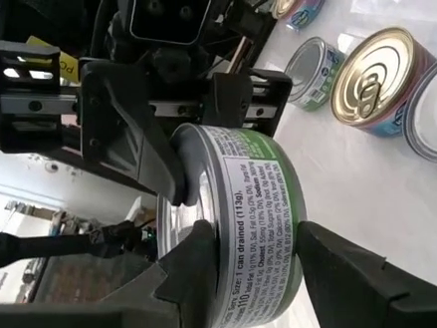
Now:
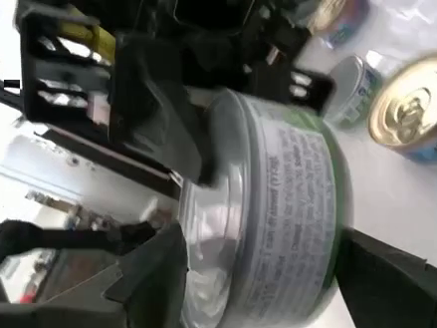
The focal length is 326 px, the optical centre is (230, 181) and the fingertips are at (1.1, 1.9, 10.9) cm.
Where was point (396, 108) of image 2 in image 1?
[356, 84]
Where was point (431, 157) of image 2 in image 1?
[390, 130]
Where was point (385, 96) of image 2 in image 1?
[345, 74]
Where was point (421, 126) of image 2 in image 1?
[379, 100]
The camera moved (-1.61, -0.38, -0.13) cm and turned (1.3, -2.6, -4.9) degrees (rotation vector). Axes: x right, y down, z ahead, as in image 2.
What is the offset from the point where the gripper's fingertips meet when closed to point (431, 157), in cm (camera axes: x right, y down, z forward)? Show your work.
Same point in image 1: (390, 130)
Lens distortion: small
Without the rotation = (390, 130) rotated by (-1.3, 2.6, 4.9) degrees = (412, 151)
Disparity in x = 412 - 431 = -19 px
Pixels from centre = 412 - 230 = 182 px
Depth = (focal length * move right - pixels from centre * move ahead) / disparity = (326 * (-1.61) - 182 * (-0.13)) / (-19) = (-524.86 - (-23.66)) / (-19) = -501.2 / (-19) = 26.4 cm
Right of the camera ≈ 16.5 cm
Down from the camera ≈ -2.0 cm
Offset = (right, down, depth) - fingertips = (16.5, -2.0, 26.4) - (1.1, 1.9, 10.9) = (15.4, -3.9, 15.5) cm
Between the fingers? no
